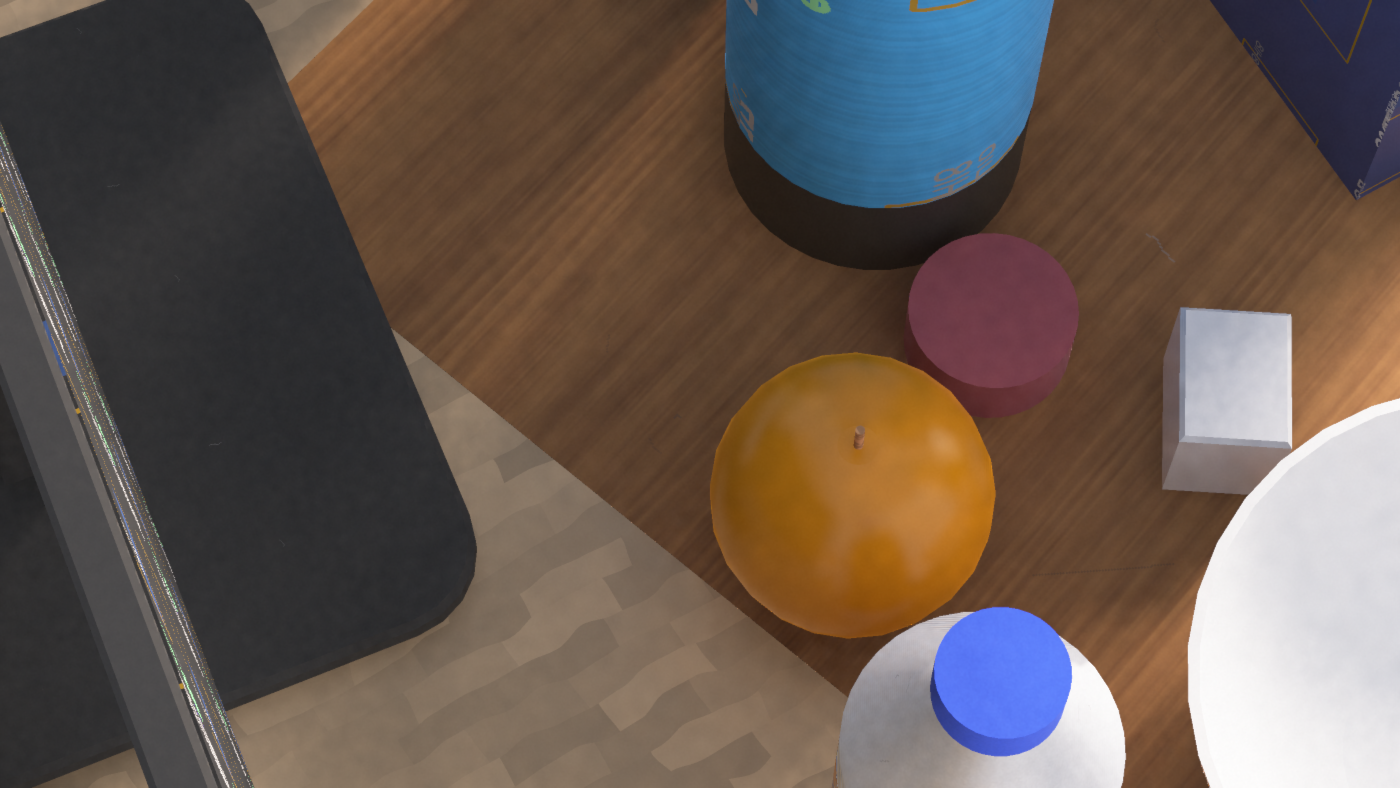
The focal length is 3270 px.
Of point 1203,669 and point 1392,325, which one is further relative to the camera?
point 1392,325

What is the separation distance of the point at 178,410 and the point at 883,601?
21.0 centimetres

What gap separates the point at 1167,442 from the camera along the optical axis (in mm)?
910

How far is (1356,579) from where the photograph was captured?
89.2 centimetres

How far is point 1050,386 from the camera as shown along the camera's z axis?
3.027 feet

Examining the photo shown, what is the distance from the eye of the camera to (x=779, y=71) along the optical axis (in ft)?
2.82

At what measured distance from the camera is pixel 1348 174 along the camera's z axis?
94.9 cm

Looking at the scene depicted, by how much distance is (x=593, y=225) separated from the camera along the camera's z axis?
37.40 inches

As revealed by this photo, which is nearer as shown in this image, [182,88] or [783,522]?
[783,522]

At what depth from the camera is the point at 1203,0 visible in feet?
3.22

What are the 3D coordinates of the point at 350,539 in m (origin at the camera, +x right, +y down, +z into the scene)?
(-0.096, 0.040, 0.901)

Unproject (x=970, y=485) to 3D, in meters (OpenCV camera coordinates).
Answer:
(0.071, 0.024, 0.856)

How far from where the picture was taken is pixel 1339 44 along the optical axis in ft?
3.00

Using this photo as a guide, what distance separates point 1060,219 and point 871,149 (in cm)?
9.7

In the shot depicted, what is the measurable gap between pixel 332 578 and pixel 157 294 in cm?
10.1

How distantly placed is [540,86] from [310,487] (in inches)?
5.73

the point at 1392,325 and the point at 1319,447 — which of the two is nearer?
the point at 1319,447
